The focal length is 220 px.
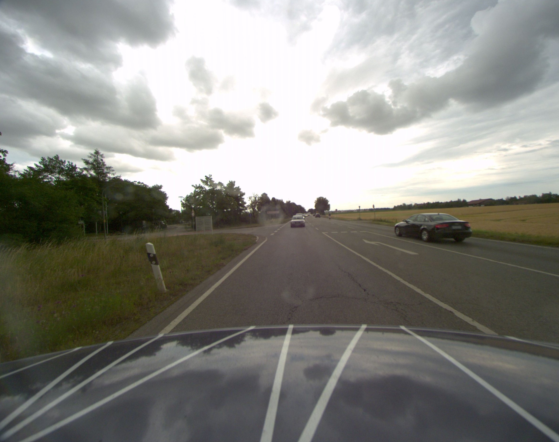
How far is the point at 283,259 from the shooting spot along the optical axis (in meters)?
8.12

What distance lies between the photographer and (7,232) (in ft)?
35.3

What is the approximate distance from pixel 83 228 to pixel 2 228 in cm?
344

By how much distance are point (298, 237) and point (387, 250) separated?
7523 millimetres

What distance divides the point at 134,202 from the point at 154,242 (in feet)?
167

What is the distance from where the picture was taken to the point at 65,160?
36716 mm

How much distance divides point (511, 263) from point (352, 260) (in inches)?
186

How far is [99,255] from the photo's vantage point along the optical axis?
8.57 metres

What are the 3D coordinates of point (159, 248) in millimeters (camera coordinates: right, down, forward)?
(-5680, 1293, 10727)

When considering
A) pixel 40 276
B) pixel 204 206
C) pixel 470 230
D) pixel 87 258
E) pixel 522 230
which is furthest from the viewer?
pixel 204 206

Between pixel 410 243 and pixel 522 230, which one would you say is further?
pixel 522 230

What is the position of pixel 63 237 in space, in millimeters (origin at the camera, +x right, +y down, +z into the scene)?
(-11701, 886, 12507)

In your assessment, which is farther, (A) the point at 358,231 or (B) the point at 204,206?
(B) the point at 204,206

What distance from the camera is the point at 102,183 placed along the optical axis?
42308 millimetres

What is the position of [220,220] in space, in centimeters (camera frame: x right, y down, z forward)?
(-1125, -13, 4285)

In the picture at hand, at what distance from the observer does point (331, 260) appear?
7.68m

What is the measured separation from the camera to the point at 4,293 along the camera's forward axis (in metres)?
5.51

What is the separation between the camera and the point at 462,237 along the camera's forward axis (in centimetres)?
796

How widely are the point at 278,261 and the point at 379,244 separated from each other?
616 centimetres

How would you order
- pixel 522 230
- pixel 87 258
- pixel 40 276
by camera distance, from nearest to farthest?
pixel 40 276 → pixel 87 258 → pixel 522 230

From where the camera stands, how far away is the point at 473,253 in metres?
7.80

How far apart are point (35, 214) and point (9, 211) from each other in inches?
55.7

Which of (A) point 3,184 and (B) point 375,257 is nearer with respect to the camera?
(B) point 375,257
